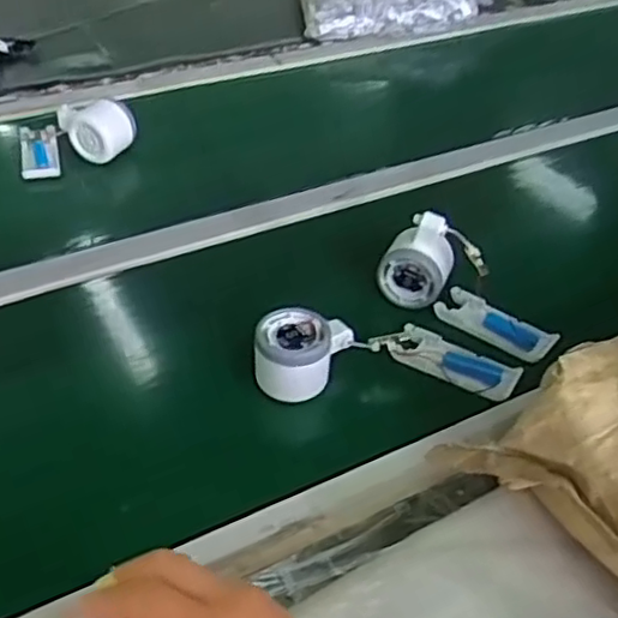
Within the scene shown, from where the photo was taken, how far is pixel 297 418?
589mm

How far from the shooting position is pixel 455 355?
0.606 meters

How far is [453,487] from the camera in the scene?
508 millimetres

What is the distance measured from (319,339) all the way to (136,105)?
0.426m

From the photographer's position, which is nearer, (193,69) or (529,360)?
(529,360)

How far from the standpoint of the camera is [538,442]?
44.3 cm

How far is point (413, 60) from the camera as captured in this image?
1176mm

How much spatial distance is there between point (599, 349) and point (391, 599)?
0.675 feet

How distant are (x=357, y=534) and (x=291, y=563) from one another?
0.158 feet

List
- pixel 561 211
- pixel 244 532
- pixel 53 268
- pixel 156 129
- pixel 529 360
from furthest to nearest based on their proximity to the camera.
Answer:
1. pixel 561 211
2. pixel 156 129
3. pixel 53 268
4. pixel 529 360
5. pixel 244 532

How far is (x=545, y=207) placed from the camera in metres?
2.065

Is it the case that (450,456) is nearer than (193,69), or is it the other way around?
(450,456)

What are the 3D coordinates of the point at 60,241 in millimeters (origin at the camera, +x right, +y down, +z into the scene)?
(-273, -72, 816)

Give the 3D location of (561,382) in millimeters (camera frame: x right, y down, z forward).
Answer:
(152, 45, 442)

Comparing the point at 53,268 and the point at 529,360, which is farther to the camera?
the point at 53,268

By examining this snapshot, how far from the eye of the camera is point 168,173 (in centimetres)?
87.0

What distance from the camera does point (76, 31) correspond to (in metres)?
1.073

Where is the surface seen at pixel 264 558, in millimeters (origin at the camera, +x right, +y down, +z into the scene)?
(-28, 160, 458)

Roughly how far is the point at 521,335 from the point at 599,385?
18.7cm

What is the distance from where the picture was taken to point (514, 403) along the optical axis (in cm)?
51.4

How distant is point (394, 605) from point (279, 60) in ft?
2.792

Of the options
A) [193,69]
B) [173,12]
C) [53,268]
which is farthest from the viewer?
[173,12]

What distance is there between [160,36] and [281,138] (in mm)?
486
